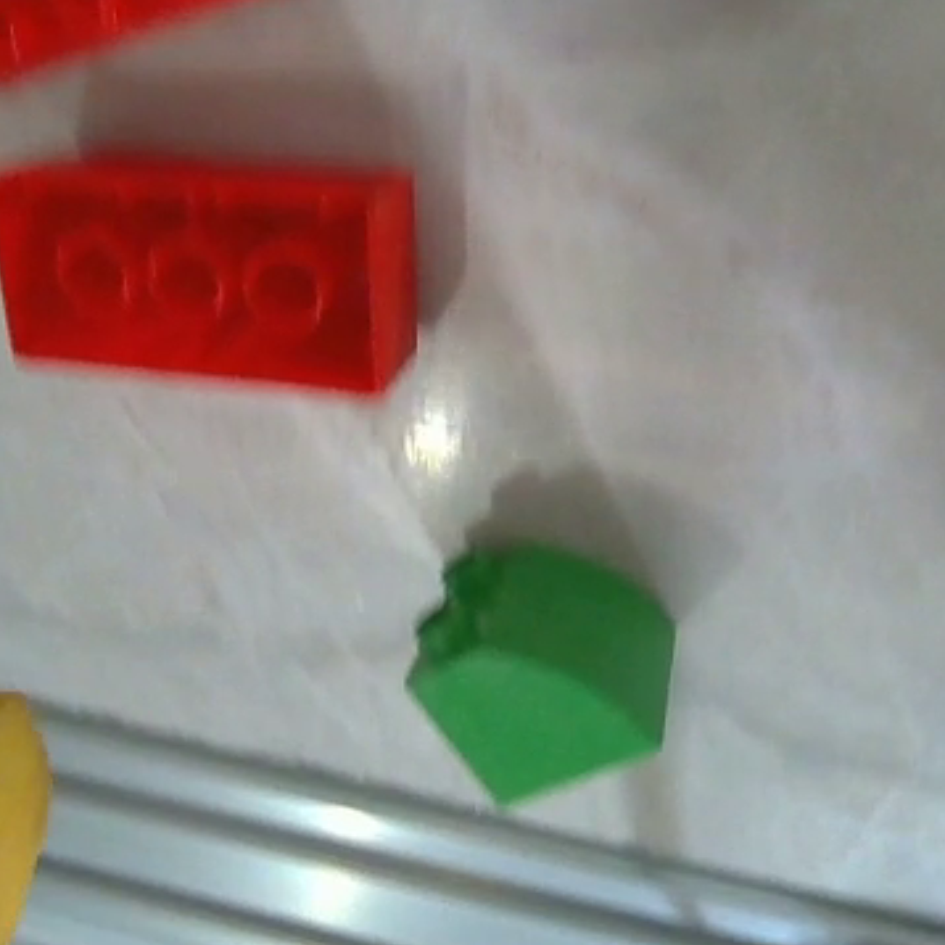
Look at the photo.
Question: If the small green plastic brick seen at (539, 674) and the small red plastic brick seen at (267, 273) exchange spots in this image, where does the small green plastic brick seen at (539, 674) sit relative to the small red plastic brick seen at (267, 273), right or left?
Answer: left

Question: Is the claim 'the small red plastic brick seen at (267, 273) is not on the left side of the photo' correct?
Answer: no

